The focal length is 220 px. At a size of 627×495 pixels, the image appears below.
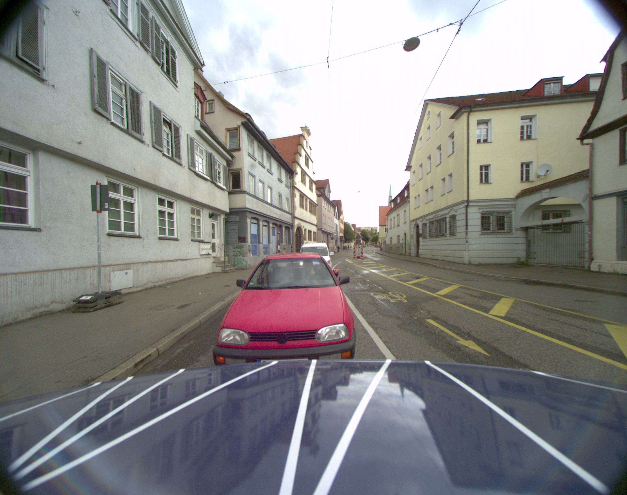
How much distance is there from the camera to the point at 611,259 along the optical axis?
981 cm

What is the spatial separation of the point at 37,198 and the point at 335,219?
48163mm

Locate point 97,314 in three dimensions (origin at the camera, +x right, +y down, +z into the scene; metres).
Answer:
(-4.96, 1.47, 5.02)

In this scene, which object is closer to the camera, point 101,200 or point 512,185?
point 101,200

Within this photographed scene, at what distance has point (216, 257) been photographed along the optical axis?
42.5 ft

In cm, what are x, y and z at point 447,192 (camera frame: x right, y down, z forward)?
(1078, -462, 1791)

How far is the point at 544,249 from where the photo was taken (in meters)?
15.0

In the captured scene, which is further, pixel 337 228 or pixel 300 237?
pixel 337 228

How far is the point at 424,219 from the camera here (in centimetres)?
2278

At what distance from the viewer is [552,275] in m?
10.7

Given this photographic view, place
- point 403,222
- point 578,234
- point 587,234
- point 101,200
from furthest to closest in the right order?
1. point 403,222
2. point 578,234
3. point 587,234
4. point 101,200

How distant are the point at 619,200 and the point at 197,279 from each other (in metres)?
19.1

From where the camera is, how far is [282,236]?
21.1m

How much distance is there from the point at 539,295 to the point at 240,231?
14268 millimetres

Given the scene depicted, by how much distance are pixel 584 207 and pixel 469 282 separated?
7.75 meters

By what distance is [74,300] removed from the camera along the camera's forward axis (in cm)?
518

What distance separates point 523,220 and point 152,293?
69.1 feet

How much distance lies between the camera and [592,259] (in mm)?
10496

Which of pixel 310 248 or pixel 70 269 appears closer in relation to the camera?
pixel 70 269

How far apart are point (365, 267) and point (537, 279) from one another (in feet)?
29.0

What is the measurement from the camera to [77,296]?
5.25 m

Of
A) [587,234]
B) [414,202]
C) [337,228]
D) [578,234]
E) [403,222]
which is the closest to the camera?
[587,234]

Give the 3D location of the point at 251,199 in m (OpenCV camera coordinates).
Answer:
(-4.29, -3.41, 14.93)
